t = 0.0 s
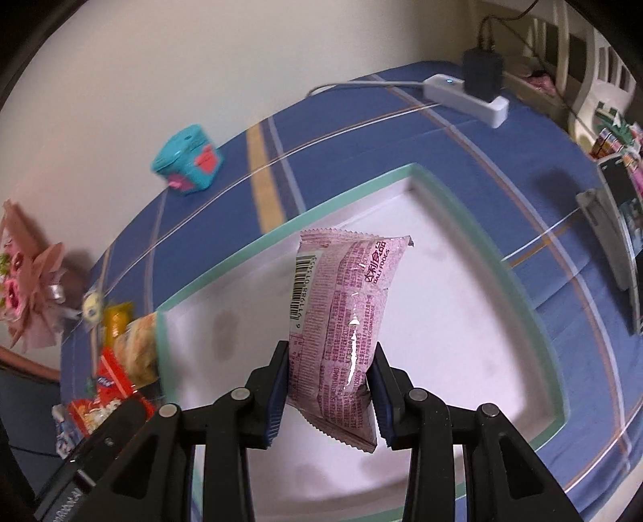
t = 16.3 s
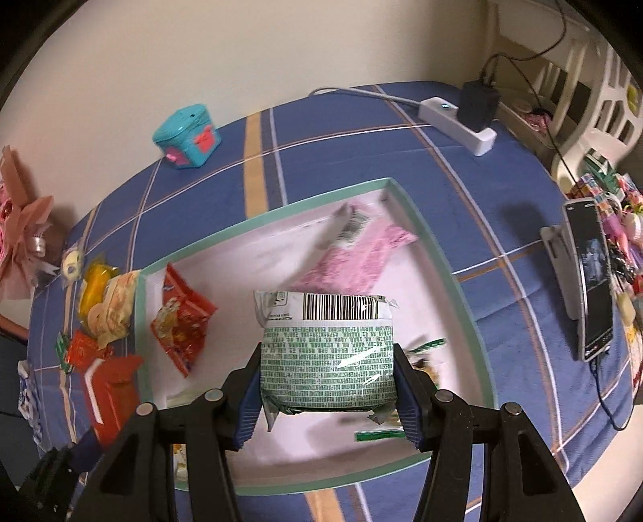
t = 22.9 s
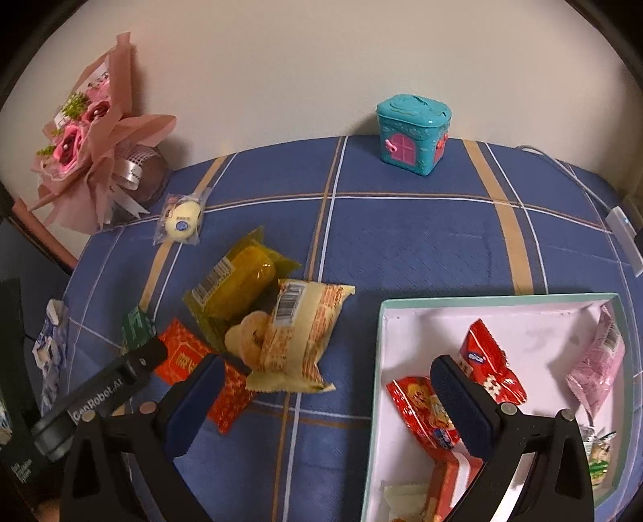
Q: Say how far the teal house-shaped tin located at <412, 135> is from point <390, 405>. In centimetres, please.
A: Around 27.3 cm
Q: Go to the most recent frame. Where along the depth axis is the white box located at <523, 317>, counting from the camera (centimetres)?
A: Around 17.1 cm
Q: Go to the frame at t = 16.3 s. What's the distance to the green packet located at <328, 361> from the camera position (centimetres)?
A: Around 9.5 cm
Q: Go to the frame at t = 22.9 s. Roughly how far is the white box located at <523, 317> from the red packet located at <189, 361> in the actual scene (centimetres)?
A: Around 31.0 cm
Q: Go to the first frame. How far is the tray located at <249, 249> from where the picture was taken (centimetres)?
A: Around 20.8 cm
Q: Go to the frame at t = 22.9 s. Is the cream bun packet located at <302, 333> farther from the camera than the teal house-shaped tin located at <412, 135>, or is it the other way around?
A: The teal house-shaped tin
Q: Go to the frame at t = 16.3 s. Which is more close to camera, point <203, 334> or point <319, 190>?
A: Point <203, 334>
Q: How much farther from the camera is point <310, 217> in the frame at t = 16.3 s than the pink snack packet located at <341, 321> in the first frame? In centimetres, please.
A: 14.6 cm
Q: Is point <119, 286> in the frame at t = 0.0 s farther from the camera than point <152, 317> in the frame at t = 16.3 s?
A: Yes
